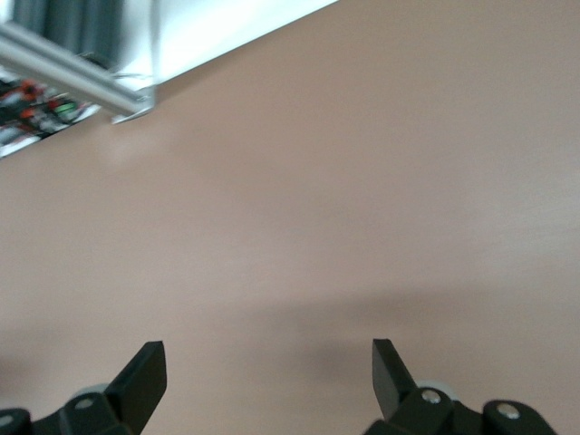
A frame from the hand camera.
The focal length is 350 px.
Camera-to-point 519,161 range? Spell it out. -> Thirty-one centimetres.
What's the depth of point 442,167 in this frame? Spell it out. -> Thirty-four centimetres.
distance point 336,335 and point 459,343
Spell it out. -> Eleven centimetres.
Say the depth of point 273,47. Spell it out. -> Forty-five centimetres.
From this vantage point, how far off is point 458,281? Spell it out. -> Thirty-two centimetres.
Point 336,335 or point 459,343: which one is farther away from the camera? -> Point 336,335.
Camera-to-point 548,285 range? Spell it out. -> Twenty-nine centimetres.
